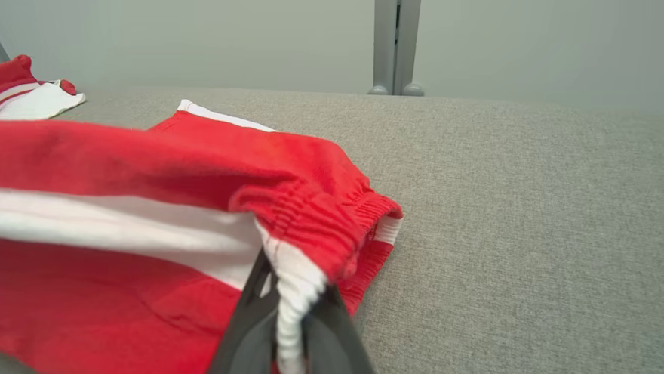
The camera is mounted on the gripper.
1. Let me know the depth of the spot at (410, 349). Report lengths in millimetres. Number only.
189
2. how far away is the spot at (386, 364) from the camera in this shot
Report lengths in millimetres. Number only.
184
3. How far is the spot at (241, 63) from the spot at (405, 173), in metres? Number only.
0.535
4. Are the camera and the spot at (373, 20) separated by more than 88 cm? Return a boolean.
False
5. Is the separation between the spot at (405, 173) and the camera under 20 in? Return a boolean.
True
